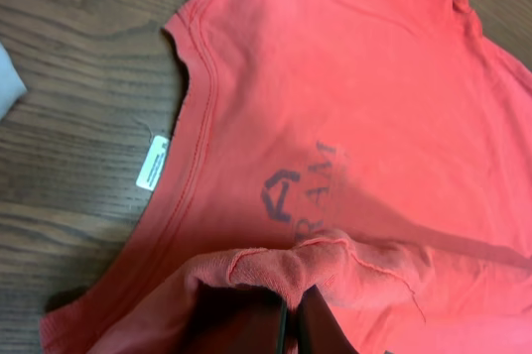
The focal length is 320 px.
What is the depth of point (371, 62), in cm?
27.9
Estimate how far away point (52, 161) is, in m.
0.167
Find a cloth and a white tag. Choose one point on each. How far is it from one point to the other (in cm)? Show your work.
Cloth: at (369, 127), depth ≈ 27.2 cm
White tag: at (156, 156), depth ≈ 19.2 cm
Offset in the image plane ≈ 14.9 cm
Depth offset = 27.2 - 19.2 = 8.0 cm
Total distance = sqrt(offset in the image plane^2 + depth offset^2) = sqrt(14.9^2 + 8.0^2) = 16.9 cm
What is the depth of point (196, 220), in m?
0.200
